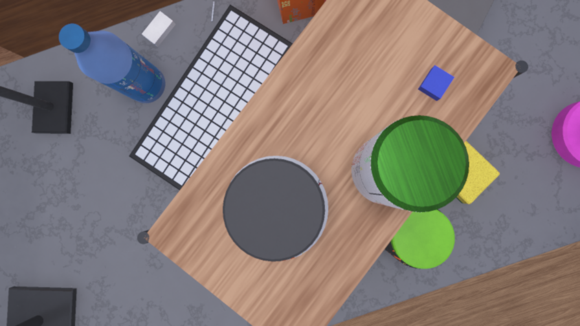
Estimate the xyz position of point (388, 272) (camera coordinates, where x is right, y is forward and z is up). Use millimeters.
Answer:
(157, 619, -175)

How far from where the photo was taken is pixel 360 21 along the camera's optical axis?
0.391 metres

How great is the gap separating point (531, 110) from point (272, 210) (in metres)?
0.542

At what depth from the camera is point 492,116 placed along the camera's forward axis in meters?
0.627

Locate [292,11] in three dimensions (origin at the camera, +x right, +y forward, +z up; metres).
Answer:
(0.005, 0.614, 0.239)

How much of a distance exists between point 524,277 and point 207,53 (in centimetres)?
142.7

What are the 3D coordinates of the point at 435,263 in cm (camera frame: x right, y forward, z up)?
(18.8, 50.0, -13.0)

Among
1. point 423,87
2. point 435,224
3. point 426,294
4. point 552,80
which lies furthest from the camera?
point 426,294

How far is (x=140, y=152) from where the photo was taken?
630 millimetres

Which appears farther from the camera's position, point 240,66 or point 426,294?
point 426,294

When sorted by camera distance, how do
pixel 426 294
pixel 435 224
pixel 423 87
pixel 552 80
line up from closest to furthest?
pixel 423 87
pixel 435 224
pixel 552 80
pixel 426 294

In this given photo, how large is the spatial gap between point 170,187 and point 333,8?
1.309ft

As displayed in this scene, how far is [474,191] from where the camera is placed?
59.3cm

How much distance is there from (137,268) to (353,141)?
1.460 feet

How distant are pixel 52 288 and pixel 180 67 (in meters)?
0.416

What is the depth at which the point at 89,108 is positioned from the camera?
2.151 feet

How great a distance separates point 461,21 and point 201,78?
41.6 cm

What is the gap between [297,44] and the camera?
1.287 ft

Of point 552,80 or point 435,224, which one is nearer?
point 435,224

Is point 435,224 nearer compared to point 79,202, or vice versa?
point 435,224

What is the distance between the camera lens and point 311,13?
0.636 metres

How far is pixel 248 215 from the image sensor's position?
0.281 m

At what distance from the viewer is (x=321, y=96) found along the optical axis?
388 millimetres
